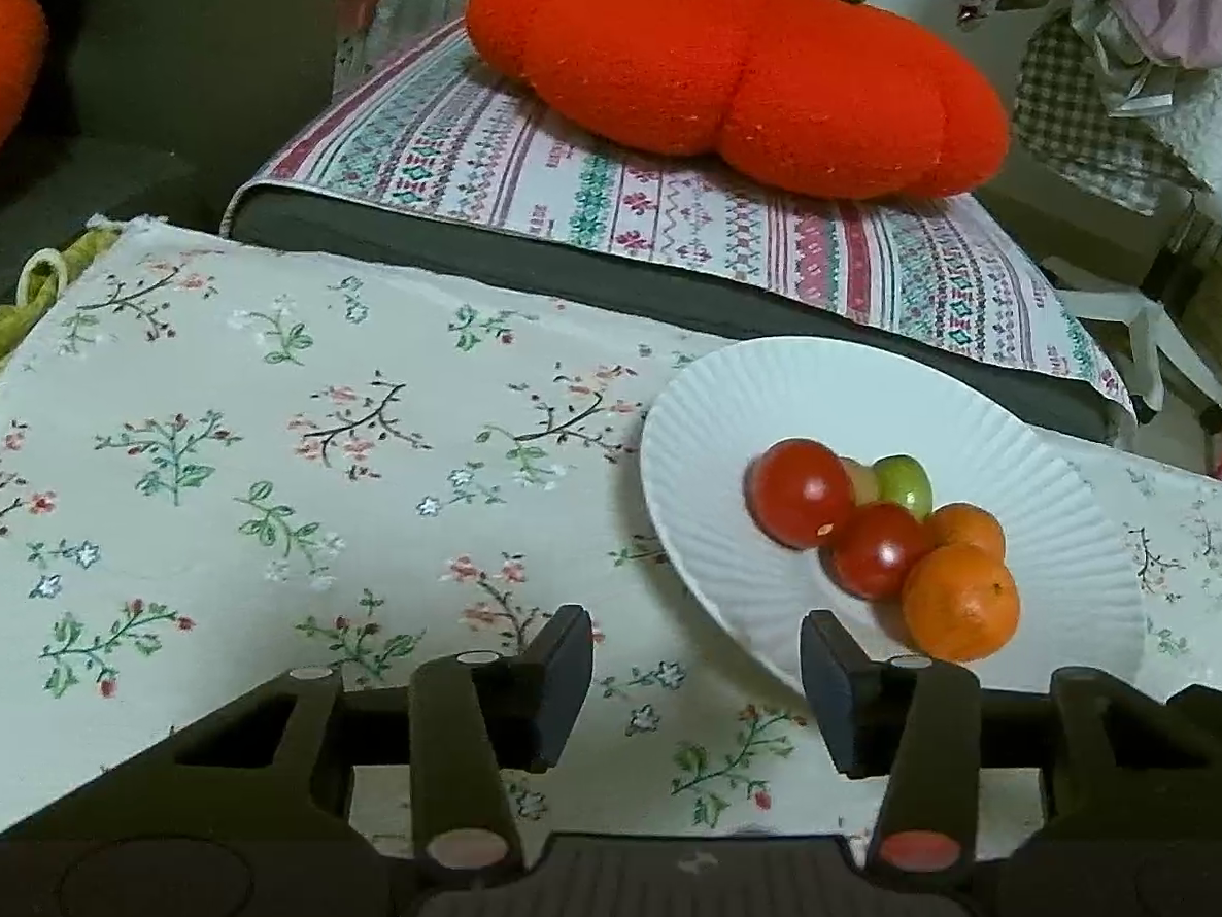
Query: Compared with the spot now at the image centre, does the red tomato at pixel (801, 500) slip out of the picture later or earlier when the camera turns left?
Result: earlier
Query: If you stood behind the camera looking the way it points, which hand would be on the side of the white ribbed plate at pixel (863, 402): left or right?
Result: right
Query: If a marble started at the green fruit at pixel (904, 481) and rolled straight toward the right edge of the photo, would it cross the photo's centre line?
Result: no
